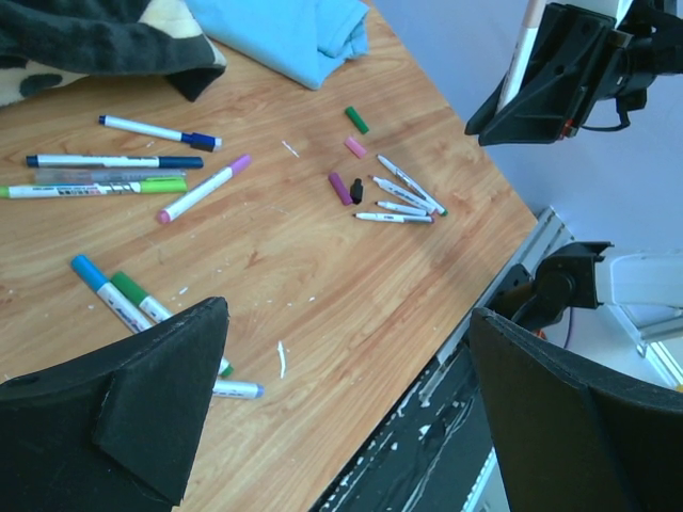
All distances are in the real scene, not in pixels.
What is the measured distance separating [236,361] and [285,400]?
0.056 m

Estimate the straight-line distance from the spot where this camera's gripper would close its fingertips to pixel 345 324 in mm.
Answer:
291

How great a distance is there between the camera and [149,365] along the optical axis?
0.304 feet

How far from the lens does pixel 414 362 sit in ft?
1.525

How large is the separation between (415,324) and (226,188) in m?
0.260

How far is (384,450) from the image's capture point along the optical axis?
0.403 metres

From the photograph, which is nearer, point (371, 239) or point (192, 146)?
point (192, 146)

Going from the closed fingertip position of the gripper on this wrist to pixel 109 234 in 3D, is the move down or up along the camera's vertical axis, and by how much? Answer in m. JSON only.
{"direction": "up", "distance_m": 0.040}

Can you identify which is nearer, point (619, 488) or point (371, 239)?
point (619, 488)

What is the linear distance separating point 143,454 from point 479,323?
0.101 meters

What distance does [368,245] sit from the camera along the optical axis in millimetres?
500

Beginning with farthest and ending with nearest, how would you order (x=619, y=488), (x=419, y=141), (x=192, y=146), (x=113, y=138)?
(x=419, y=141), (x=192, y=146), (x=113, y=138), (x=619, y=488)

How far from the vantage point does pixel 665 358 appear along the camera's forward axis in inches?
30.57

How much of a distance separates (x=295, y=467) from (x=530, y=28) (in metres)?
0.397

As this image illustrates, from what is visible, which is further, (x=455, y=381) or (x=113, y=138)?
(x=455, y=381)

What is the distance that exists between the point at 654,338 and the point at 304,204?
27.93 inches

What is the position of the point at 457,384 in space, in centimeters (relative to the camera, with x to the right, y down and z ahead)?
(12.7, 14.6, 48.5)

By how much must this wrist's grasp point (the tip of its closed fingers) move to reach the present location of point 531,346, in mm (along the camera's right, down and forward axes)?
(46, 3, -48)

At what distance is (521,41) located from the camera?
0.316 metres

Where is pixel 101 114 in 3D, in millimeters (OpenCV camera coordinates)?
(-230, -136, 385)

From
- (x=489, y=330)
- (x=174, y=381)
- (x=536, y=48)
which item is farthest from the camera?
(x=536, y=48)

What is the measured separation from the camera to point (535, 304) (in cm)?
50.5

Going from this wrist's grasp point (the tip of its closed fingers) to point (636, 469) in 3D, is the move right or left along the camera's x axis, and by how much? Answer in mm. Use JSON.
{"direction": "right", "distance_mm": 44}

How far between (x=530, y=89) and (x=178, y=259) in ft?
1.098

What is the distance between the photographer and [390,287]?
49.1 centimetres

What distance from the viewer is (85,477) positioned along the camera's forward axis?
7.2 cm

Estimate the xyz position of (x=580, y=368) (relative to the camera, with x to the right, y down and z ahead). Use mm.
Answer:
(49, 23, 88)
